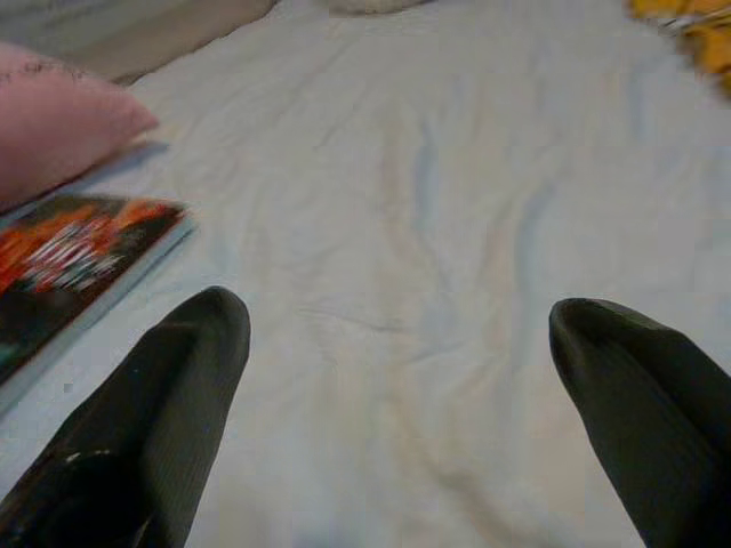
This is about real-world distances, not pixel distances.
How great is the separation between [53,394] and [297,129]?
0.35 meters

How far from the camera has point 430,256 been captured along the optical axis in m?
0.31

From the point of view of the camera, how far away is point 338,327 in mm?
268

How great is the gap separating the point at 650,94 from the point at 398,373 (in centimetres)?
42.2

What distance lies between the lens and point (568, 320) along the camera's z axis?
0.311 ft

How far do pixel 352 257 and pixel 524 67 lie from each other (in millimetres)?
412

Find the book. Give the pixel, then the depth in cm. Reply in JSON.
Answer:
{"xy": [69, 257], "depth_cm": 33.4}

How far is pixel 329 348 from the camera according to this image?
0.26 metres

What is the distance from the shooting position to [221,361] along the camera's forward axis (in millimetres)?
84

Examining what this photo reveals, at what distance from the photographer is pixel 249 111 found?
1.899 ft

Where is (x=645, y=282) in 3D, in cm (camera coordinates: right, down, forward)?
(16.2, 0.6, 26.7)

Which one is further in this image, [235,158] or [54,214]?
[235,158]

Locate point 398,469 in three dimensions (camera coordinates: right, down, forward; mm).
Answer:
(15, 87, 205)

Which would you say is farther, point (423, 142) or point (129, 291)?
point (423, 142)

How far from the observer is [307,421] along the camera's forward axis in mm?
225

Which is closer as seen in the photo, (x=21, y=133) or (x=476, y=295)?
(x=476, y=295)

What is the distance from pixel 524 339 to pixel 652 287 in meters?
0.09

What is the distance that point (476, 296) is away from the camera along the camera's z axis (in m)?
0.27
